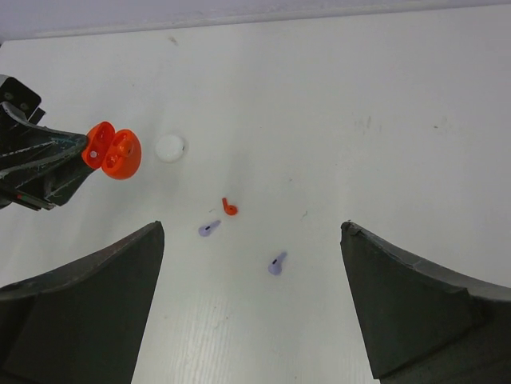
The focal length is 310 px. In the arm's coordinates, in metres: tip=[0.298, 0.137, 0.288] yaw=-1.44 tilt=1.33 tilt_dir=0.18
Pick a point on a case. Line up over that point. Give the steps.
Case: at (113, 150)
Going straight down, the gripper lands at: (296, 295)
Gap right in the picture: about -0.148 m
Gap up in the picture: about 0.110 m
Picture right, in the arm's axes = (cos(yaw), sin(yaw)) = (cos(-1.44), sin(-1.44)) = (0.130, -0.991)
Picture up, in the arm's axes = (-sin(yaw), cos(yaw)) = (0.991, 0.130)
Move = gap right * picture right + gap up * picture up = -0.148 * (0.130, -0.991) + 0.110 * (0.991, 0.130) = (0.090, 0.161) m
Goal = tip + move = (0.298, 0.137) + (0.090, 0.161) = (0.388, 0.298) m
Distance to move = sqrt(0.090^2 + 0.161^2) = 0.184 m
Already lined up (within 0.02 m)? 0.184 >= 0.02, so no
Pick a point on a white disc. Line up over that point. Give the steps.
White disc: at (169, 148)
Going straight down, the gripper lands at: (296, 295)
Gap right in the picture: about -0.190 m
Gap up in the picture: about 0.231 m
Picture right, in the arm's axes = (cos(yaw), sin(yaw)) = (cos(-1.44), sin(-1.44)) = (0.130, -0.991)
Picture up, in the arm's axes = (-sin(yaw), cos(yaw)) = (0.991, 0.130)
Move = gap right * picture right + gap up * picture up = -0.190 * (0.130, -0.991) + 0.231 * (0.991, 0.130) = (0.204, 0.218) m
Goal = tip + move = (0.298, 0.137) + (0.204, 0.218) = (0.502, 0.355) m
Distance to move = sqrt(0.204^2 + 0.218^2) = 0.299 m
Already lined up (within 0.02 m)? 0.299 >= 0.02, so no
